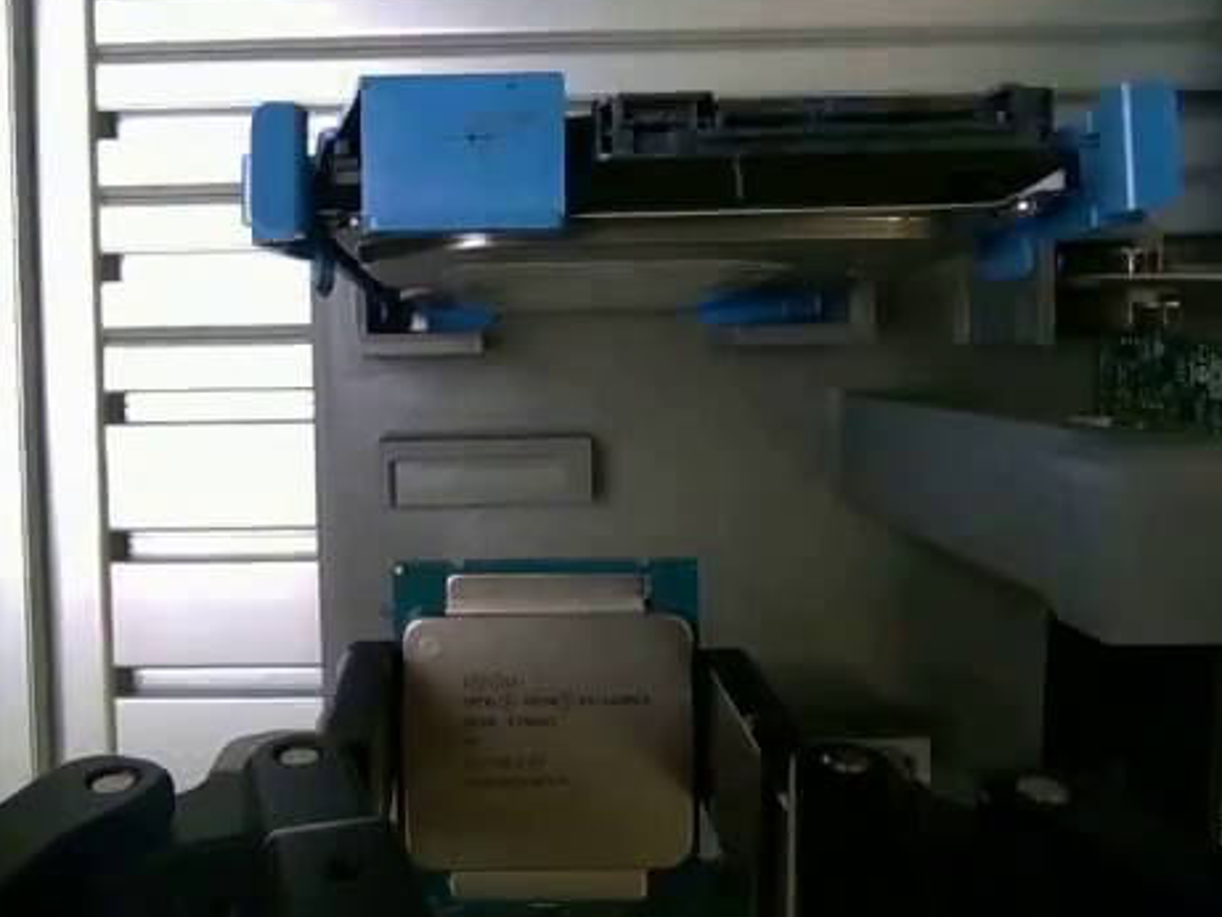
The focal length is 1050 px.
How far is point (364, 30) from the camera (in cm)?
28.7
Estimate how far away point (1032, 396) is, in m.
0.272
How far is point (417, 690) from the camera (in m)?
0.136
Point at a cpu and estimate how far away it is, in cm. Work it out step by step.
Position in the image: (542, 735)
Endpoints: (544, 563), (544, 899)
Span in pixels = 899 - 563 = 336 px
Physical span ≈ 4.3 cm
Distance from the camera = focal length * physical span / span in pixels = 1050 * 4.3 / 336 = 13.4 cm
